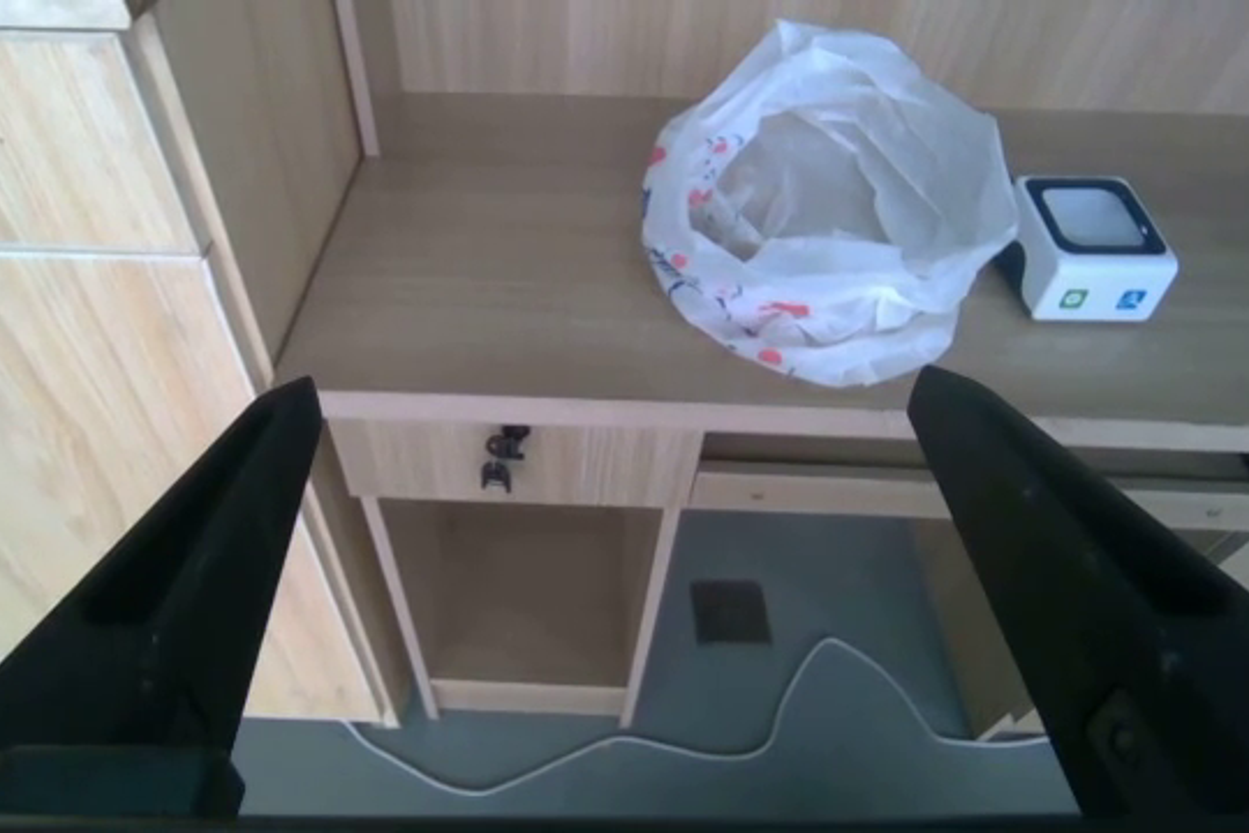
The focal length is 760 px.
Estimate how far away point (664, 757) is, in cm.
102.5
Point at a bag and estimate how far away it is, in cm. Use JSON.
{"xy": [826, 183], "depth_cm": 68.6}
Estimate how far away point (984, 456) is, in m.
0.11
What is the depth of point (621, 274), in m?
0.62
